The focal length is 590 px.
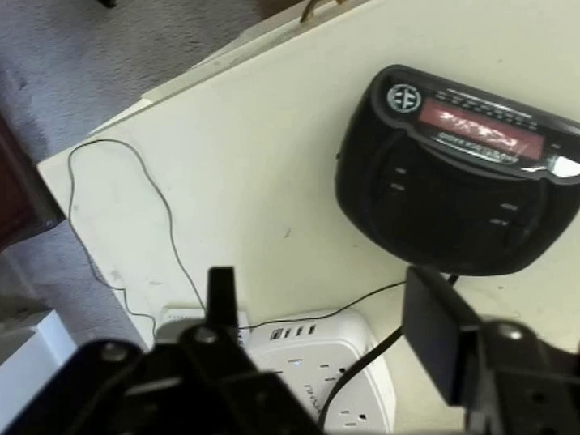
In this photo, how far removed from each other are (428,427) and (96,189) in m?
0.334

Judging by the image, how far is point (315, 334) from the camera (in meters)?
0.444

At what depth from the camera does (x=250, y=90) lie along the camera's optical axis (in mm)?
401

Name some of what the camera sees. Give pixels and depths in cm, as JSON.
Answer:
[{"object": "white power strip", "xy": [311, 362], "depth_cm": 44.9}]

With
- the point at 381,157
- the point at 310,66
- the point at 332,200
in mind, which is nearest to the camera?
the point at 381,157

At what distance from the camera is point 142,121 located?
1.408 ft

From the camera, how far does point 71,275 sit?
4.719ft

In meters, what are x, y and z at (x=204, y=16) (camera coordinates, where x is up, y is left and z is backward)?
(0.355, 0.152, -1.045)

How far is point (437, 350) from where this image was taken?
0.488 ft

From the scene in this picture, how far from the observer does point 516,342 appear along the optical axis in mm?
126

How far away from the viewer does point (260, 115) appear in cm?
40.9

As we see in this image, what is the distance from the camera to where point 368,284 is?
45.6 centimetres

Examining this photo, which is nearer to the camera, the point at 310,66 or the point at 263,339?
the point at 310,66

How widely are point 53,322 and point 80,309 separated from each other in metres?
0.084

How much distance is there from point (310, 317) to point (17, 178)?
2.970 ft

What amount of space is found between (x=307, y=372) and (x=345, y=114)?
19.5cm

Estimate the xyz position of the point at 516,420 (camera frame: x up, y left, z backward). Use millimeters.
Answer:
(-31, -34, -95)

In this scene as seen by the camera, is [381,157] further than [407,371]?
No
